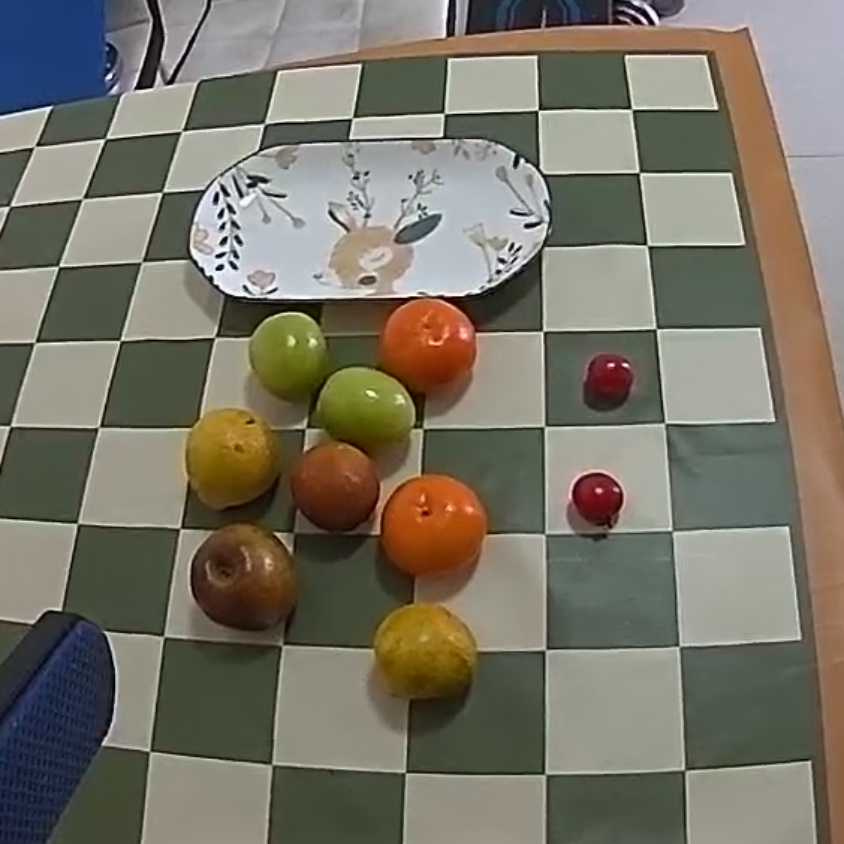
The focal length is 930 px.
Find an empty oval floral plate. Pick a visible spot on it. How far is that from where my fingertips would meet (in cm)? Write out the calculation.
Where the fingertips would meet: at (504, 608), depth ≈ 12.9 cm
Empty oval floral plate: at (243, 223), depth ≈ 70.8 cm
Forward = object depth − fingertip depth = 70.8 − 12.9 = 57.9 cm
Right of the fingertips ≈ -20.2 cm
Down from the fingertips ≈ -13.9 cm
Straight-line distance = √(forward² + right² + down²) = √(57.9² + (-20.2)² + (-13.9)²) = 62.9 cm
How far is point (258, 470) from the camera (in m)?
0.57
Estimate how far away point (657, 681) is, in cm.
51.0
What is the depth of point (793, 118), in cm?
174.7
